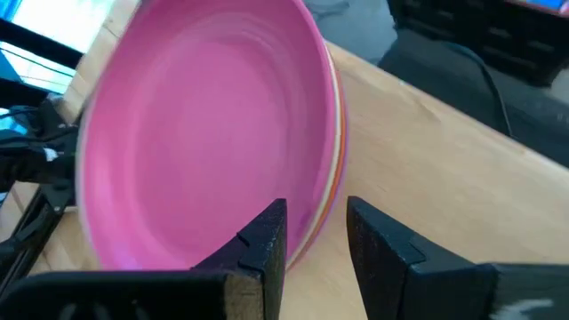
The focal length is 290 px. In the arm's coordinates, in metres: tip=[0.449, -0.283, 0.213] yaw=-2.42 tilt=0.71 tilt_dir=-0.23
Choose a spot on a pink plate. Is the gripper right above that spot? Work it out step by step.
Pink plate: at (208, 132)
Going straight down, the gripper lands at: (393, 216)
Offset right in the picture: about -0.110 m
Offset up in the picture: about 0.062 m
Picture right, in the arm's axes = (cos(yaw), sin(yaw)) = (cos(-2.42), sin(-2.42)) = (-0.751, -0.661)
Picture up, in the arm's axes = (-sin(yaw), cos(yaw)) = (0.661, -0.751)
Move = offset right * picture right + offset up * picture up = -0.110 * (-0.751, -0.661) + 0.062 * (0.661, -0.751) = (0.124, 0.026) m
Goal = tip + move = (0.449, -0.283) + (0.124, 0.026) = (0.573, -0.257) m
Distance to move = sqrt(0.124^2 + 0.026^2) = 0.127 m
Lined up (within 0.02 m)? 0.127 >= 0.02, so no
